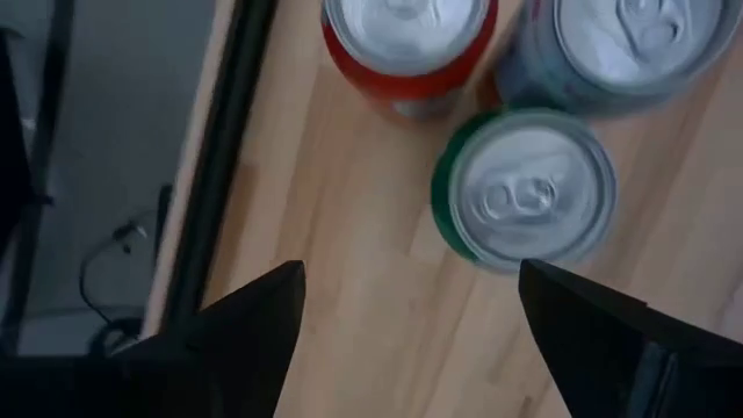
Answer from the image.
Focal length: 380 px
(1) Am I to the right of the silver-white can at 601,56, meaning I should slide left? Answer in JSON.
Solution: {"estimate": false}
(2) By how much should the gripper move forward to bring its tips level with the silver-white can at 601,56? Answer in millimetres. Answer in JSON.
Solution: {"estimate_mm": 30}
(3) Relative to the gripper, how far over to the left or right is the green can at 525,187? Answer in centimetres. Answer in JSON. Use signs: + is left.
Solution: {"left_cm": -4}
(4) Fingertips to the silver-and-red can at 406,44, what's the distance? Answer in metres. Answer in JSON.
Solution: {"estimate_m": 0.07}
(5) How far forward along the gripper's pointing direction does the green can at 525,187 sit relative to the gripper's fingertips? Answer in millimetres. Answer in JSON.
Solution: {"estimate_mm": 21}
